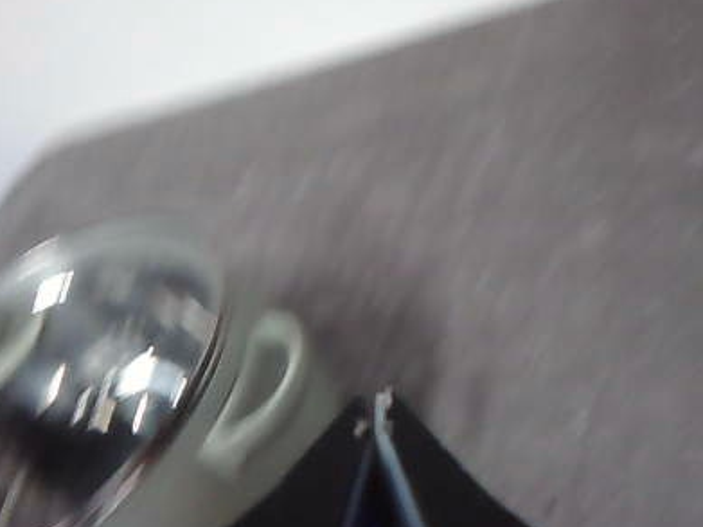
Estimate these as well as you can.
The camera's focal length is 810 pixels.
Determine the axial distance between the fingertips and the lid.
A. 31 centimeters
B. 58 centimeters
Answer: A. 31 centimeters
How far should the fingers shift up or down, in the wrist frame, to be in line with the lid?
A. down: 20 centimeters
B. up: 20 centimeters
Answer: A. down: 20 centimeters
